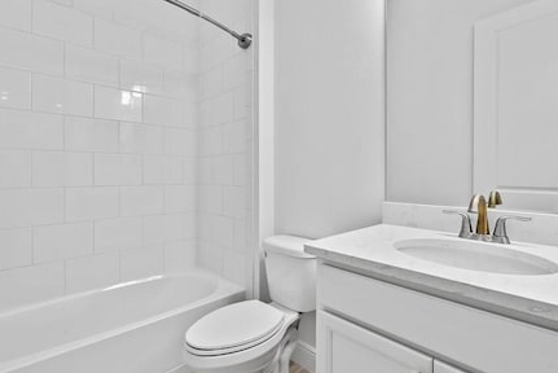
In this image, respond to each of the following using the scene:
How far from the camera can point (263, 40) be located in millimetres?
1854

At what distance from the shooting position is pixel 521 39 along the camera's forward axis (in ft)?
3.25

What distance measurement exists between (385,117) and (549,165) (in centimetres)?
61

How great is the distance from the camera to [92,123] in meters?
1.96

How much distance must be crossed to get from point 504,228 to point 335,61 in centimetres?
104

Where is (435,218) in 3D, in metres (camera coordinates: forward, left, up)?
(1.21, -0.60, -0.12)

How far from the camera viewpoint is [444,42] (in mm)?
1181

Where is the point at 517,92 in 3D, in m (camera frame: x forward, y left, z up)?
(1.00, -0.78, 0.31)

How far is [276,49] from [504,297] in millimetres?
1719

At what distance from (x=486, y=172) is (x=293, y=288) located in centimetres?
98

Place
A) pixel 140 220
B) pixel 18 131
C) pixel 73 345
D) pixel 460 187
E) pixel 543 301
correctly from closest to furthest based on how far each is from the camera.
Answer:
pixel 543 301
pixel 460 187
pixel 73 345
pixel 18 131
pixel 140 220

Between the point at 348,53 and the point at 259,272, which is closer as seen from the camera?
the point at 348,53

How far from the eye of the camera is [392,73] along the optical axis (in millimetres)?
1338

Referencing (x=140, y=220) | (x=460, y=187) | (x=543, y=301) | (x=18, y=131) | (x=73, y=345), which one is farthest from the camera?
(x=140, y=220)

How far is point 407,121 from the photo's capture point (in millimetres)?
1303

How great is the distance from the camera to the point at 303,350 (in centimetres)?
176

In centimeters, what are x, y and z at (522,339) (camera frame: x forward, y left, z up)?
(60, -46, -29)

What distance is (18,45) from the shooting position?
171cm

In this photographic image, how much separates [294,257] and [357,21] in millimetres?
1160

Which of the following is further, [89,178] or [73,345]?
[89,178]

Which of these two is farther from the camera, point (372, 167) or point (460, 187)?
point (372, 167)

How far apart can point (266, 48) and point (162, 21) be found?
2.83 feet

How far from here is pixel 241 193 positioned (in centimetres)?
204
